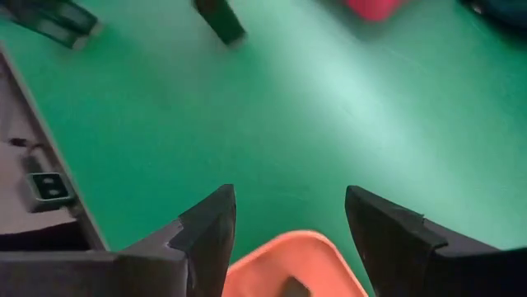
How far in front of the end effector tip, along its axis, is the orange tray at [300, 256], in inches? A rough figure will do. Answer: 6 inches
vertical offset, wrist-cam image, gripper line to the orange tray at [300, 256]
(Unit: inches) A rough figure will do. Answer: Down 6 inches
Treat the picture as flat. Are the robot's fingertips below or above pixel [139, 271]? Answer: Above
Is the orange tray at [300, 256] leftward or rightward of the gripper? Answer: Right
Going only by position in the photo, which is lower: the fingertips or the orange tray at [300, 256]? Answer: The orange tray at [300, 256]
